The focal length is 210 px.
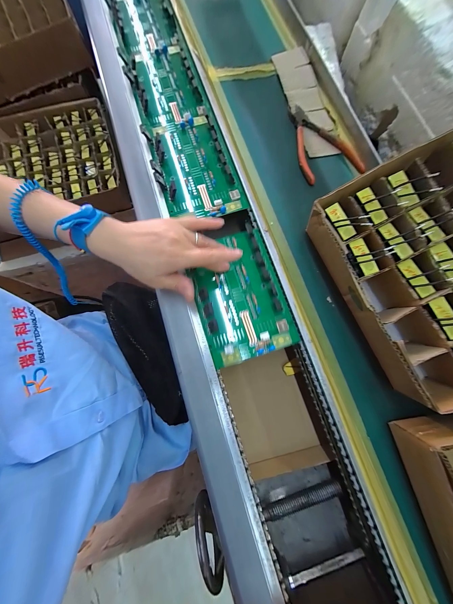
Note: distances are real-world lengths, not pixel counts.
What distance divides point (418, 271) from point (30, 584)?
0.413 metres

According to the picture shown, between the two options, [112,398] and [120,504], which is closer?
[112,398]

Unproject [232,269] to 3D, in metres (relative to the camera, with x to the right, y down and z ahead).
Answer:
(0.009, -0.047, 0.310)

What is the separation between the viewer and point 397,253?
0.780 ft

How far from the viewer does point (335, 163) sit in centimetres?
35.2

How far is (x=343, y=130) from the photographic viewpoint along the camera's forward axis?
364 mm

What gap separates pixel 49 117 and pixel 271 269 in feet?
2.103

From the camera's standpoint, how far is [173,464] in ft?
1.376

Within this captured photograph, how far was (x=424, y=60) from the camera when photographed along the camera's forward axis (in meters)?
0.327

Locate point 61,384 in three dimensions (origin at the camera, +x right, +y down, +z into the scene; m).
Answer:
(-0.164, 0.082, 0.211)

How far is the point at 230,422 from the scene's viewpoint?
263 millimetres

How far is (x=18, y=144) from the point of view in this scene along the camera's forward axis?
0.481 m

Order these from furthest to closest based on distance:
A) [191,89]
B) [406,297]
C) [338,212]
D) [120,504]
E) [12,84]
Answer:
[12,84] > [191,89] > [120,504] > [338,212] > [406,297]

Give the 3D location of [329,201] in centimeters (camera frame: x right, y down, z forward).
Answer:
(12.3, -11.9, 25.2)

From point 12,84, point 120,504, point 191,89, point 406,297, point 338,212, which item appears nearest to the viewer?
point 406,297

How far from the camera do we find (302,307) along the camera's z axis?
0.288 m

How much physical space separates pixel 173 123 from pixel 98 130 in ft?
0.795

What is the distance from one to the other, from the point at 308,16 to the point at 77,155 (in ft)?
2.069

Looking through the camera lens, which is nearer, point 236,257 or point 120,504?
point 236,257

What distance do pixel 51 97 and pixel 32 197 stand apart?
1.576 feet

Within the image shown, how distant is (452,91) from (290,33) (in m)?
0.342

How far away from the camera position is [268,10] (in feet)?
1.415

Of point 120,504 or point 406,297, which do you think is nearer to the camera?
point 406,297
